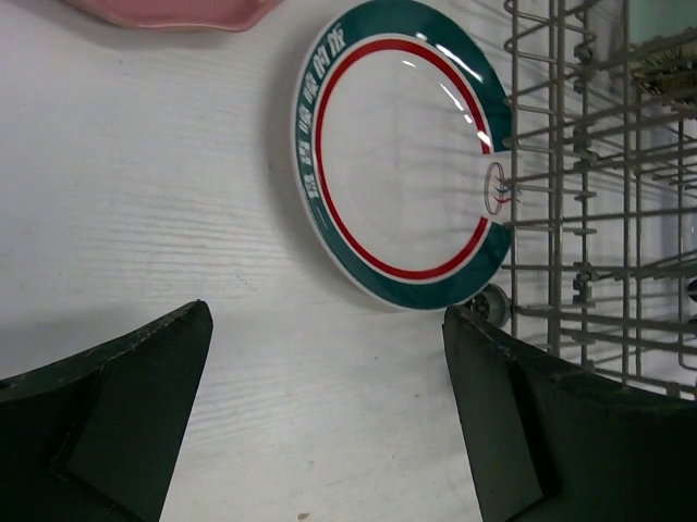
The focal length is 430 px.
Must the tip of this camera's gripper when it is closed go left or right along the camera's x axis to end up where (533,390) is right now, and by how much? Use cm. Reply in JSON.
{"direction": "right", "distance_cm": 4.1}

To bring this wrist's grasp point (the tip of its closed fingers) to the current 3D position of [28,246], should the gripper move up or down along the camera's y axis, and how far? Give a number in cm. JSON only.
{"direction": "up", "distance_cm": 2.5}

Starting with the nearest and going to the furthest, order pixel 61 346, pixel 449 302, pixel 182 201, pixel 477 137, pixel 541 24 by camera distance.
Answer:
pixel 61 346
pixel 182 201
pixel 449 302
pixel 477 137
pixel 541 24

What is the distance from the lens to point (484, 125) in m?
0.325

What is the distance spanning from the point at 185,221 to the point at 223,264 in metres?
0.029

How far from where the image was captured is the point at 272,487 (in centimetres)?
23.7

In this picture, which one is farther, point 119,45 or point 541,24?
point 541,24

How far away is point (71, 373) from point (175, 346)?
0.122ft

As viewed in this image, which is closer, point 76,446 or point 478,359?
point 76,446

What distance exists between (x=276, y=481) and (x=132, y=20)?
0.787 feet

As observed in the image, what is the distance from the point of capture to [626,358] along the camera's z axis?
0.449 meters

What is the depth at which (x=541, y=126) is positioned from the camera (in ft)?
1.203

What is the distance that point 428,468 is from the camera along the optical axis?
0.995 feet

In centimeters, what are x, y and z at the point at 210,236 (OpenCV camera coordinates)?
(-6.6, -1.5, 21.9)

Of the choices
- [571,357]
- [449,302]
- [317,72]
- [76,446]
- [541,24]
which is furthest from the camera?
[571,357]

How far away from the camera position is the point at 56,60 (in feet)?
0.598

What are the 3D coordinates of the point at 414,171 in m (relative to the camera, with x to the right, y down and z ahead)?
(0.051, -0.064, 0.292)

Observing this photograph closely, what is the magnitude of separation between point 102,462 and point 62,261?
0.422ft

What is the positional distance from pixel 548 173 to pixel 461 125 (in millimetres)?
88

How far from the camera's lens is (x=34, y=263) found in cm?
17.8

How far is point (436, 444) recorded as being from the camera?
30.8 cm

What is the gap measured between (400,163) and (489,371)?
20.5 centimetres

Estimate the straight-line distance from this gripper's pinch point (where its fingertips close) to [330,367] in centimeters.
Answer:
11.8

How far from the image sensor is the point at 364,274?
25.2cm

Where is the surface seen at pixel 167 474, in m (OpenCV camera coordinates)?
(-0.048, 0.058, 0.116)

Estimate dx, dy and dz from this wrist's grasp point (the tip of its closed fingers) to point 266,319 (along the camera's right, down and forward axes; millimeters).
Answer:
(-35, 13, 86)

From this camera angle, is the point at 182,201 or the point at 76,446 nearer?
the point at 76,446
